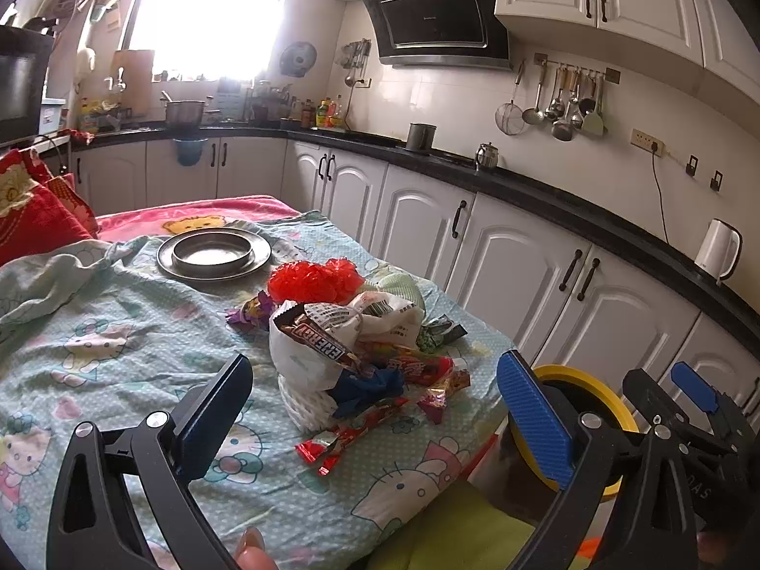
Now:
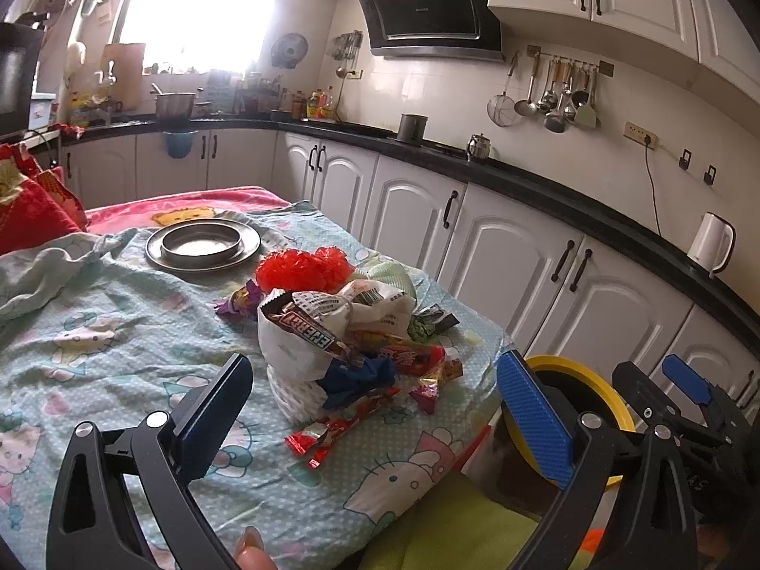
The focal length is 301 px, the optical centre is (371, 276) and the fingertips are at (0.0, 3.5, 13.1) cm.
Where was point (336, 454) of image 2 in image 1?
[345, 462]
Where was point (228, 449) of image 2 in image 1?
[239, 456]
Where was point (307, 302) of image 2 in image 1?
[319, 314]
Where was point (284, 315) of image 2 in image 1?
[296, 327]
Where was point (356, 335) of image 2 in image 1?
[366, 346]
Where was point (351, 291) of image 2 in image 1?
[361, 302]
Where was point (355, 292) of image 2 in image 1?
[365, 303]
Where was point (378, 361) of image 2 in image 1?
[387, 372]
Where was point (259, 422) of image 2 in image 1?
[270, 430]
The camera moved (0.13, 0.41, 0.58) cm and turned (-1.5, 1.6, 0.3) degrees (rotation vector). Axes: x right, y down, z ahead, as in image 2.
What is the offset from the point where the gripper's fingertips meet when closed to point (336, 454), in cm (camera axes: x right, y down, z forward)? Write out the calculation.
Match in image 1: (345, 462)
Lens distortion: too large to triangulate
Depth ≈ 20.7 cm
Right of the camera ≈ -2.7 cm
Down from the camera ≈ 14.1 cm
Offset = (right, down, depth) - fingertips = (-2.7, 14.1, 20.7) - (0.0, 3.5, 13.1) = (-2.7, 10.6, 7.6) cm
Would closing now pinch that exact spot? no
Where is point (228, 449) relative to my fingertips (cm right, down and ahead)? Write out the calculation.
Match in image 1: (239, 456)
Lens distortion: too large to triangulate
Depth ≈ 18.3 cm
Right of the camera ≈ -10.9 cm
Down from the camera ≈ 13.2 cm
Offset = (right, down, depth) - fingertips = (-10.9, 13.2, 18.3) - (0.0, 3.5, 13.1) = (-10.9, 9.7, 5.2) cm
Would closing now pinch that exact spot? no
